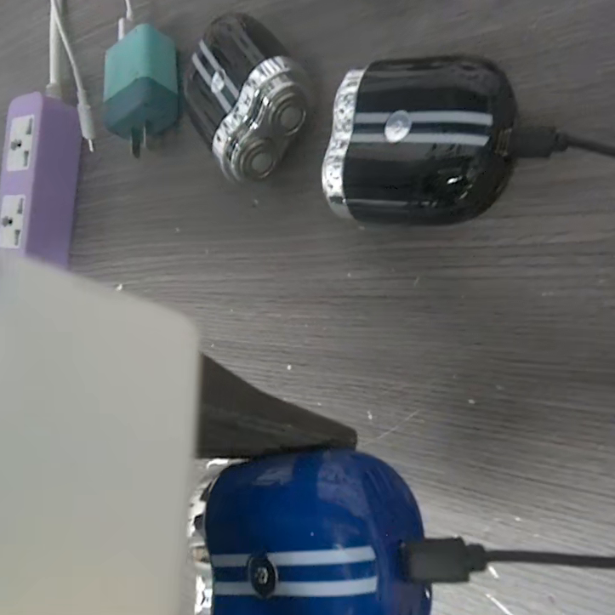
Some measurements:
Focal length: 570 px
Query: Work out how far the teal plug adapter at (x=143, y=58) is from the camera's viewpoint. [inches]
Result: Somewhere near 12.5 in.
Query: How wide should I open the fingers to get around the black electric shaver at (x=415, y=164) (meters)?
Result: It measures about 0.067 m.
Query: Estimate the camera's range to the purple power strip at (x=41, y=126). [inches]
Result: 14.9 in, roughly.
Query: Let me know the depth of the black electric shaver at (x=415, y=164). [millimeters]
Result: That's 205 mm.
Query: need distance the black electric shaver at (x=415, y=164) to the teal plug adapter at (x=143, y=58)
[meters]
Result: Just about 0.197 m.
